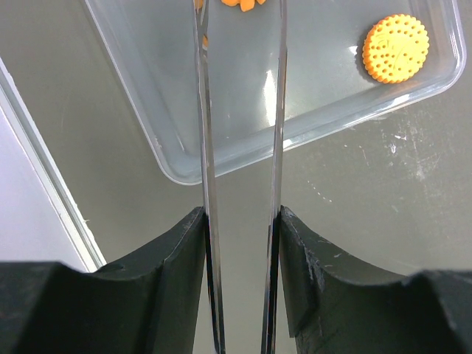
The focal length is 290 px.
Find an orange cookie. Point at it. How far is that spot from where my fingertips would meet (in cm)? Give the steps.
Where the fingertips would meet: pixel (241, 214), depth ≈ 14.9 cm
Orange cookie: pixel (395, 44), depth ≈ 21.1 cm
Forward = object depth - fingertip depth = 21.1 - 14.9 = 6.2 cm
Right of the fingertips ≈ 11.4 cm
Down from the fingertips ≈ -11.7 cm
Distance = √(forward² + right² + down²) = √(6.2² + 11.4² + (-11.7)²) = 17.5 cm
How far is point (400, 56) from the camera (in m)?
0.213
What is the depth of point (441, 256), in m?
0.259
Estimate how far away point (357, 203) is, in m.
0.250
